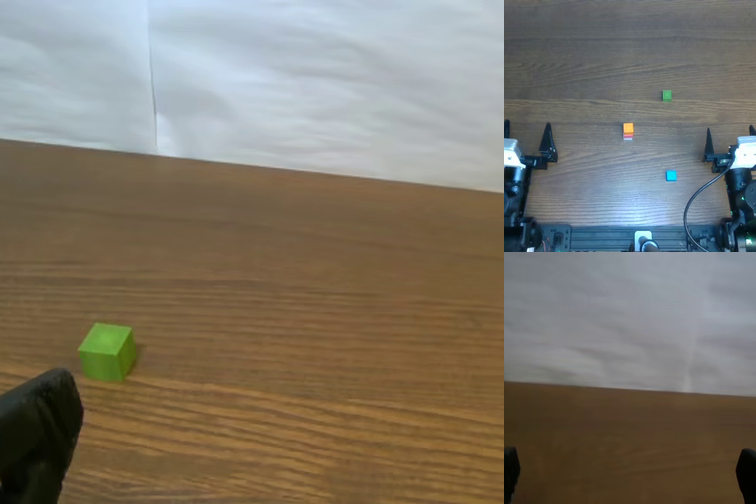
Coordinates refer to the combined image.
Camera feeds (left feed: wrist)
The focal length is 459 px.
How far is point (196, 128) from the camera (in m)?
0.60
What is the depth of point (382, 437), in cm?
28.6
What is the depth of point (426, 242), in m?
0.49
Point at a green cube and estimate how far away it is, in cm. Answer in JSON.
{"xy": [107, 352], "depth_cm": 29.2}
